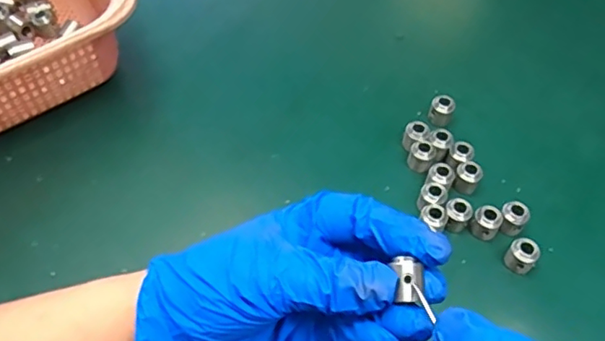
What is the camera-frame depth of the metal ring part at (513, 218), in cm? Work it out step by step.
Edges: (513, 200), (513, 236)
True size parallel to the image plane ≈ 2.2 cm
Size in the image = 236 - 200 = 36 px
Focal length ≈ 570 px
Depth = focal length · true size / size in the image = 570 · 2.2 / 36 = 34.8 cm
